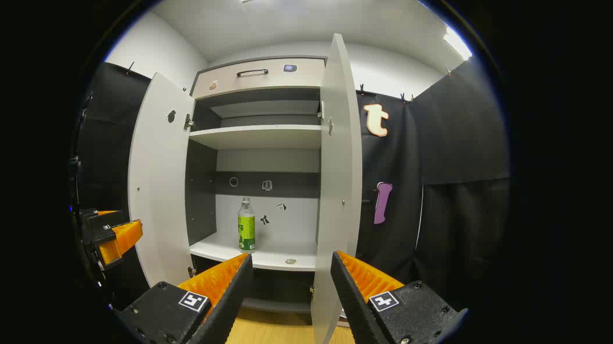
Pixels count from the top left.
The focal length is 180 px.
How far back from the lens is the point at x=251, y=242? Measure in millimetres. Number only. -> 567
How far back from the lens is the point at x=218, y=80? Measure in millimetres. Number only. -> 496
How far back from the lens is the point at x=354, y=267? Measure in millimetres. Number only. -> 109
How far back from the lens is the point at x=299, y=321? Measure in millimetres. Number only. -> 418
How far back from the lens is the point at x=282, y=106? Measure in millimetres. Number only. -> 697
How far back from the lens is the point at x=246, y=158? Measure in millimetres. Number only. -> 787
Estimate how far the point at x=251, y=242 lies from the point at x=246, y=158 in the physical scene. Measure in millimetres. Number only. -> 432
